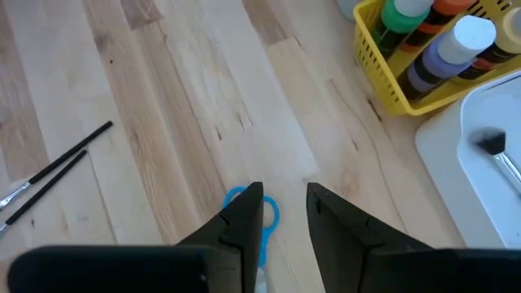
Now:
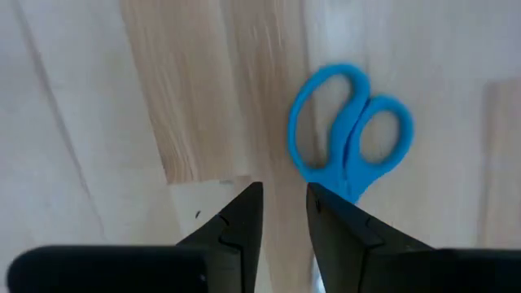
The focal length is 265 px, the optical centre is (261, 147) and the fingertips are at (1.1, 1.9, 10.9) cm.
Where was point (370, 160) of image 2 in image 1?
[266, 227]
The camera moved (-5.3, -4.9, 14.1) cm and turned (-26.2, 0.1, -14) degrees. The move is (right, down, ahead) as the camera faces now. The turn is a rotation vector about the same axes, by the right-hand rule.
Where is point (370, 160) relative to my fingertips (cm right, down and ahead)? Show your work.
In image 1: (266, 227)
Lens distortion: small
With the camera's turn undone = (266, 227) rotated by (26.2, -0.1, 14) degrees = (261, 103)
Shift in x = 261 - 370 = -109 px
Pixels from centre = 261 - 261 = 0 px
Depth = (focal length * move right - pixels from centre * move ahead) / shift = (265 * (-5.3) - 0 * 14.1) / (-109) = (-1404.5 - 0) / (-109) = -1404.5 / (-109) = 12.9 cm
Right of the camera = (x - centre x) * depth / focal length = (370 - 261) * 12.9 / 265 = 5.3 cm
Down from the camera = (y - centre y) * depth / focal length = (160 - 147) * 12.9 / 265 = 0.6 cm
From the fingertips = (right, down, depth) - fingertips = (5.3, 0.6, 12.9) - (1.1, 1.9, 10.9) = (4.2, -1.3, 2.0) cm
Between the fingers? no
